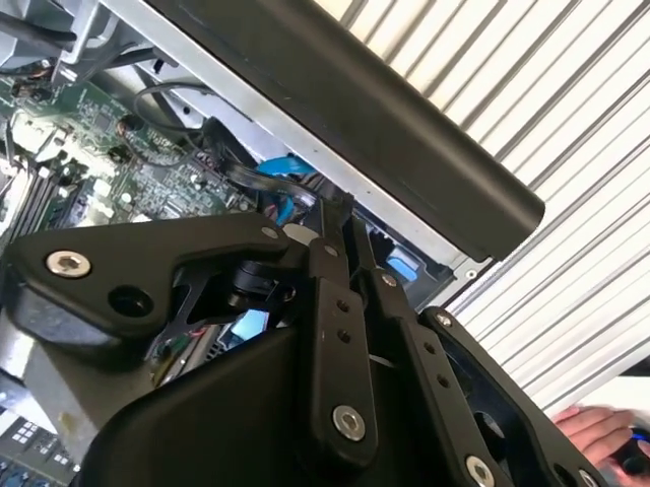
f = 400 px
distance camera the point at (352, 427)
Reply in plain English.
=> It's 6.5 centimetres away.
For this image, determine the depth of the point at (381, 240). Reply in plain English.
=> About 19.9 centimetres from the camera.
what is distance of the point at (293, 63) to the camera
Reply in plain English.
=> The point at (293, 63) sits about 15.4 centimetres away.
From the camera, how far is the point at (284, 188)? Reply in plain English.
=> Looks like 16.9 centimetres.
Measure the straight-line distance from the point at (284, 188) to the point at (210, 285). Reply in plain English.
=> Approximately 7.3 centimetres.
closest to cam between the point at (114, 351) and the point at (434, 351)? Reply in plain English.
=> That would be the point at (114, 351).
